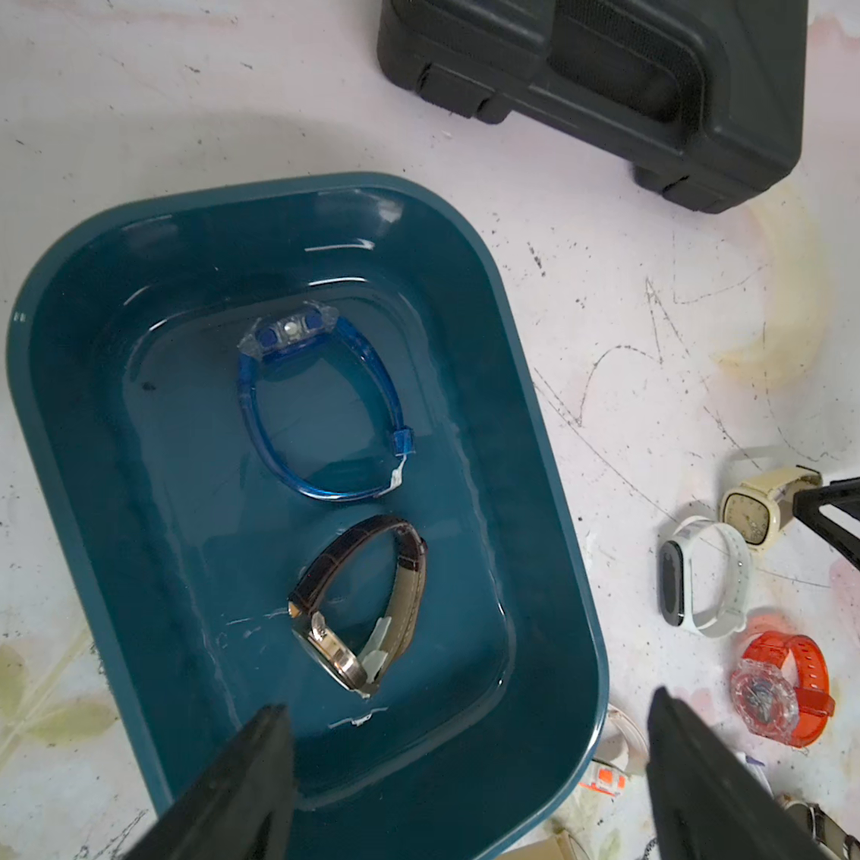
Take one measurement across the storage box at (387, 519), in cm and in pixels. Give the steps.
Physical size ≈ 16.5 cm
Edges: (86, 618), (556, 465)
Size in pixels = √((556 − 86)² + (618 − 465)²) = 494 px
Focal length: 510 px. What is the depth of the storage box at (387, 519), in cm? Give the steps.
Depth = focal length × physical size ÷ size in pixels = 510 × 16.5 ÷ 494 = 17.0 cm
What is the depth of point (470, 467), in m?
0.260
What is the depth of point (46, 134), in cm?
20.4
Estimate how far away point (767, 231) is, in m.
0.359
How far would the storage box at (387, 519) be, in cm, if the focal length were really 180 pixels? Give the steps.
Depth = focal length × physical size ÷ size in pixels = 180 × 16.5 ÷ 494 = 6.0 cm
